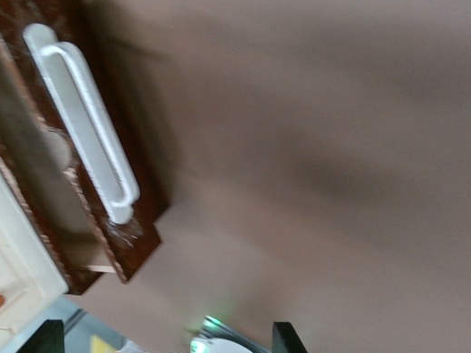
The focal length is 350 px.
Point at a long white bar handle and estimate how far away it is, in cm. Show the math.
Location: (59, 61)
Endpoints: (43, 25), (132, 215)
Size in pixels = √((132 − 43)² + (215 − 25)²) = 210 px
True size ≈ 20.6 cm
Depth = focal length × true size / size in pixels = 350 × 20.6 / 210 = 34.3 cm
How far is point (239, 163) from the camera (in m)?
0.470
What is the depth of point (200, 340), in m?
0.715
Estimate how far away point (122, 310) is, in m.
0.878
